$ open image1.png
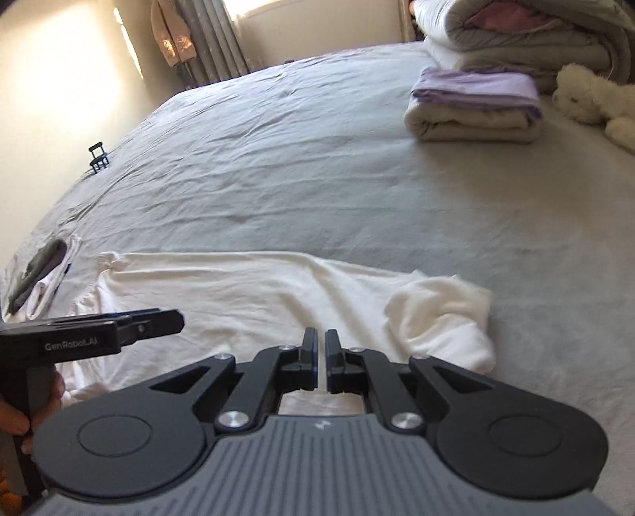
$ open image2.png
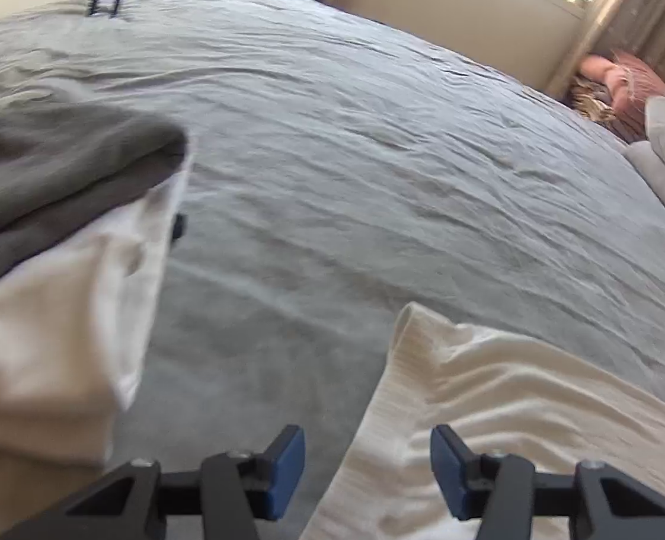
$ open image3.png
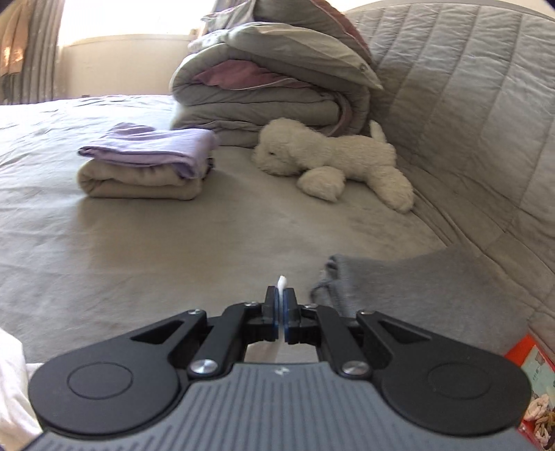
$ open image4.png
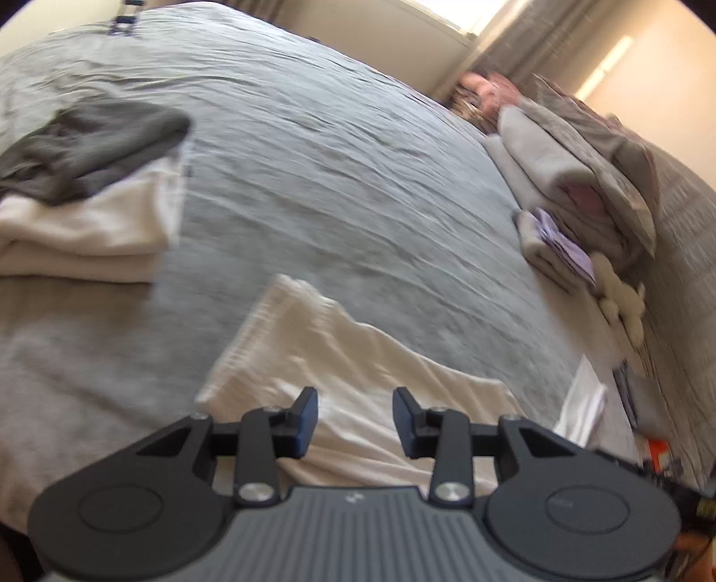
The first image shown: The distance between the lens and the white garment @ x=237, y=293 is 25.8 cm.
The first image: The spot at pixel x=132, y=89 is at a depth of 170.8 cm.
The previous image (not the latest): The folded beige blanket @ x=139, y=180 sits 29.6 cm from the camera.
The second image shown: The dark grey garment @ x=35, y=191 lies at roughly 17.7 cm from the camera.
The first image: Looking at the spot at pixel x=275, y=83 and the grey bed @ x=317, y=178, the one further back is the spot at pixel x=275, y=83.
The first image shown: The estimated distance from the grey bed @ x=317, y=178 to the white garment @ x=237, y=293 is 18.4 cm.
